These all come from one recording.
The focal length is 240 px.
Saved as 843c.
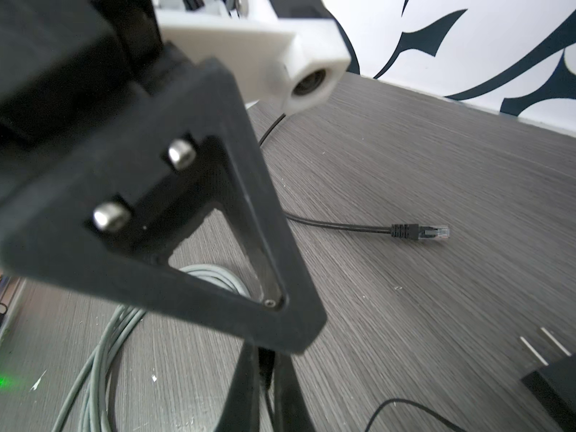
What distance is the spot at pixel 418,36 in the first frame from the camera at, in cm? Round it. 36 centimetres
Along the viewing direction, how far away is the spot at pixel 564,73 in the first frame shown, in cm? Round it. 25 centimetres
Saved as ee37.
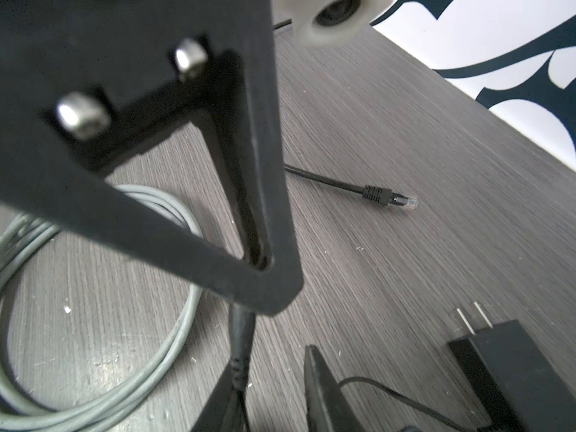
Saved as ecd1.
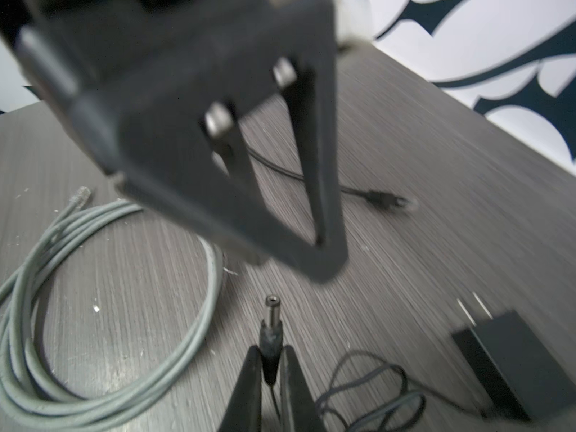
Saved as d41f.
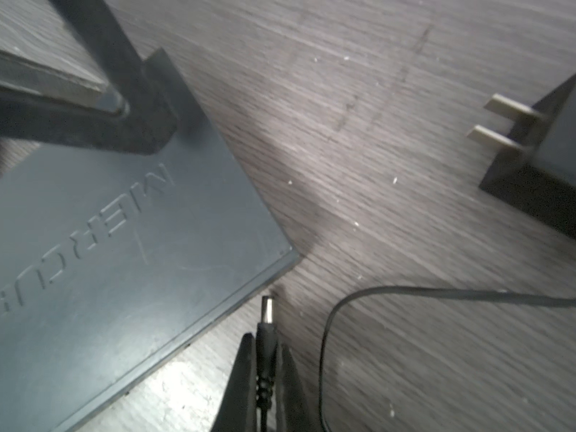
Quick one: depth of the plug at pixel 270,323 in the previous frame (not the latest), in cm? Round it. 9 centimetres
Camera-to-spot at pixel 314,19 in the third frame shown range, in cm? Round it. 6 centimetres
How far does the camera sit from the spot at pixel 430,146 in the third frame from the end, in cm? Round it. 26 centimetres
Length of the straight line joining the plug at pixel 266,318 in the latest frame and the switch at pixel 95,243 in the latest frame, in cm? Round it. 7 centimetres
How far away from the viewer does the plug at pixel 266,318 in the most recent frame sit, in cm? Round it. 9 centimetres
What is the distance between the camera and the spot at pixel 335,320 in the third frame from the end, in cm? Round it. 18 centimetres
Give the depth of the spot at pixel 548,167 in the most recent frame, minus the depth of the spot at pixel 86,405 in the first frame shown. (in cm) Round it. -15 centimetres
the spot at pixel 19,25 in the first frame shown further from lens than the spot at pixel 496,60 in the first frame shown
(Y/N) N
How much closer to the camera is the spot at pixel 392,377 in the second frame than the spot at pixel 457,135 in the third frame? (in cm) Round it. 13 centimetres
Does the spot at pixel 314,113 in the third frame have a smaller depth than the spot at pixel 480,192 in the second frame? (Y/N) Y
